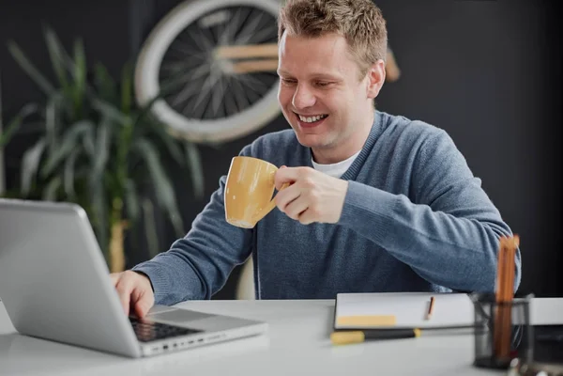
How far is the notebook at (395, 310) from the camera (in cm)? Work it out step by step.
Edge pixels: (334, 310), (474, 310)
True span across the view ~ 16.7 cm
Span in pixels = 474 - 334 = 140 px
Focal length ~ 1070 px
Depth = focal length * true span / span in pixels = 1070 * 16.7 / 140 = 127.6 cm
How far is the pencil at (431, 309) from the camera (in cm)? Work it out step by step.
Edge pixels: (433, 296), (428, 319)
True span across the view ~ 2.9 cm
Span in pixels = sqrt((433 - 428)**2 + (319 - 296)**2) = 24 px
Depth = focal length * true span / span in pixels = 1070 * 2.9 / 24 = 129.3 cm
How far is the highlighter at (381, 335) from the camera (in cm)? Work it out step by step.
Edge pixels: (330, 338), (420, 335)
True span across the view ~ 10.0 cm
Span in pixels = sqrt((420 - 330)**2 + (338 - 335)**2) = 90 px
Depth = focal length * true span / span in pixels = 1070 * 10.0 / 90 = 118.9 cm
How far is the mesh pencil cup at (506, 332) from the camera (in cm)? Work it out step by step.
Edge pixels: (492, 294), (492, 368)
True span across the view ~ 7.3 cm
Span in pixels = 368 - 294 = 74 px
Depth = focal length * true span / span in pixels = 1070 * 7.3 / 74 = 105.6 cm
